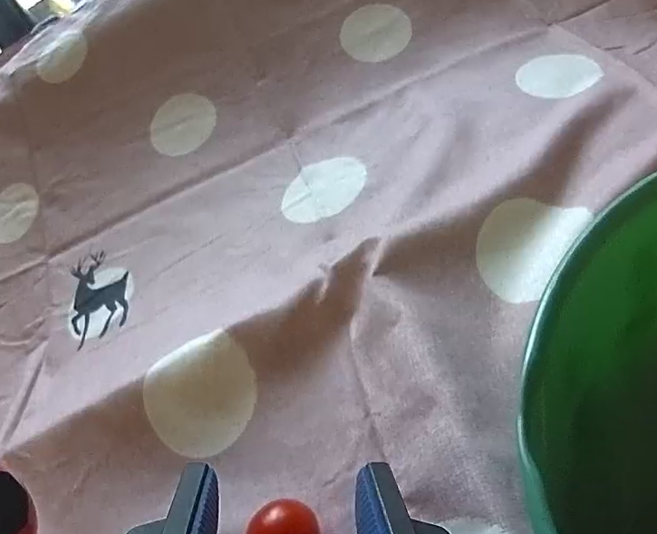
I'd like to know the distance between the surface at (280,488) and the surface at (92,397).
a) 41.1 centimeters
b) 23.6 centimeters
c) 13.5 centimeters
c)
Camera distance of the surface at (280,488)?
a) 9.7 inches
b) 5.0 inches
a)
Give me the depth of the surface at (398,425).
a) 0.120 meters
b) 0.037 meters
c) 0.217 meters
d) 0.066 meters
c)
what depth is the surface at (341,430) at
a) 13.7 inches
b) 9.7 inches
b)
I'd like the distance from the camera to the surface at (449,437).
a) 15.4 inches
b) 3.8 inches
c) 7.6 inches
c)
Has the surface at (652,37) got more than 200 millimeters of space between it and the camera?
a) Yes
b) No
a)
